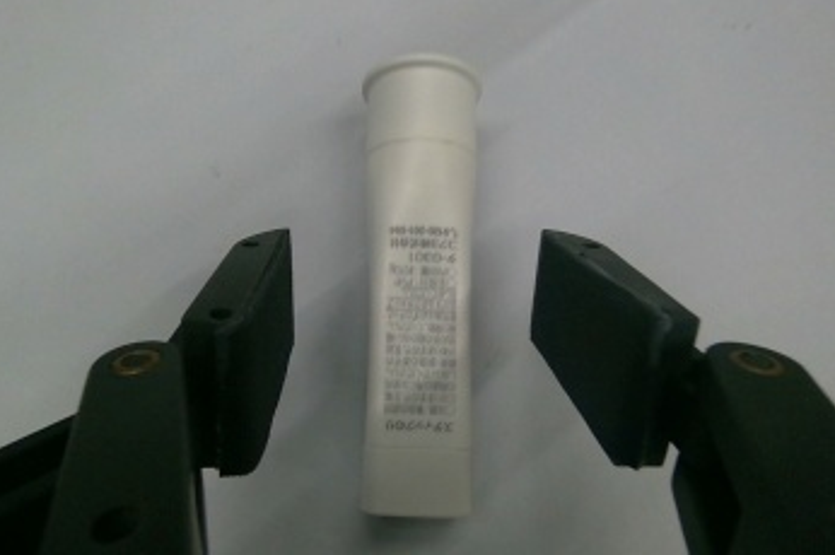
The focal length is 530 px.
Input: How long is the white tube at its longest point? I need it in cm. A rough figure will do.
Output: About 9 centimeters
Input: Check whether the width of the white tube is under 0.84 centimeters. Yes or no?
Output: No
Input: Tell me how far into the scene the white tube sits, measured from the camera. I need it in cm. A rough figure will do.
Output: About 11 centimeters
